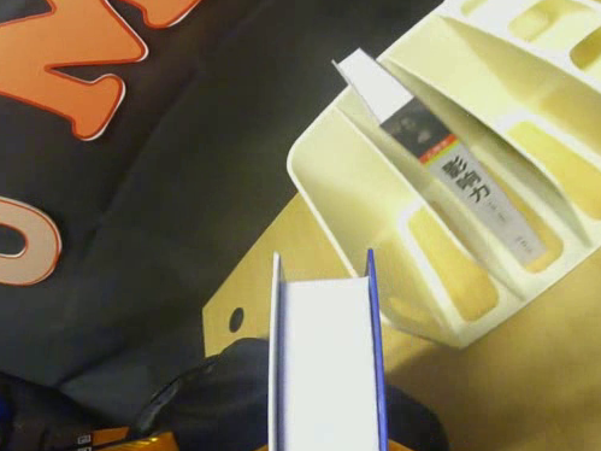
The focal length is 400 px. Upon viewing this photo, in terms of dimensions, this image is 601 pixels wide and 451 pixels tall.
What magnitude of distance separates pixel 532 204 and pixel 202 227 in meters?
0.565

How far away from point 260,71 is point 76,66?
265 millimetres

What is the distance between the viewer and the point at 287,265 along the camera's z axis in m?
0.662

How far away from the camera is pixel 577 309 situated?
0.261m

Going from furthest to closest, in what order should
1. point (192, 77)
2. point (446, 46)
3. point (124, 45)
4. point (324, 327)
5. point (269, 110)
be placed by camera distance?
point (269, 110), point (192, 77), point (124, 45), point (446, 46), point (324, 327)

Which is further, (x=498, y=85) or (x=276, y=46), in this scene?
(x=276, y=46)

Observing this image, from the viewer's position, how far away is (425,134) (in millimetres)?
207

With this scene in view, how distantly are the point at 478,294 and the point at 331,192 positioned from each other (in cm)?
19.6

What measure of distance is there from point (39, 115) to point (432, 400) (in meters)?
0.655

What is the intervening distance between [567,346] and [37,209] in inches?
29.65

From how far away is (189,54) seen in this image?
0.473 m

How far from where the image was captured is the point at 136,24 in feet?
1.347

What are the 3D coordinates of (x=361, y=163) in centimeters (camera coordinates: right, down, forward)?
(6.8, -8.1, 42.7)

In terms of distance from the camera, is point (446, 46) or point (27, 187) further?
point (27, 187)

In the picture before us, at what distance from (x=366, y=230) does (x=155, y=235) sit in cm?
44.7

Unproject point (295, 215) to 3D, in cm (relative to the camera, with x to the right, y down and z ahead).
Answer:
(-0.9, -2.2, 71.2)

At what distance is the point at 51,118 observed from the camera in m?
0.458

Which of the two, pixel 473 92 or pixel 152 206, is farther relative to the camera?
pixel 152 206

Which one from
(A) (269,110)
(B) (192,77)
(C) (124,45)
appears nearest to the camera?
(C) (124,45)

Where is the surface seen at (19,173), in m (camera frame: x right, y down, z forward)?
(-0.445, -0.118, 0.491)

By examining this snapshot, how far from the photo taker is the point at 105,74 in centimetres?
44.6

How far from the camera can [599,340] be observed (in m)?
0.231

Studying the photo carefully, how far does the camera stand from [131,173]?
58.1cm
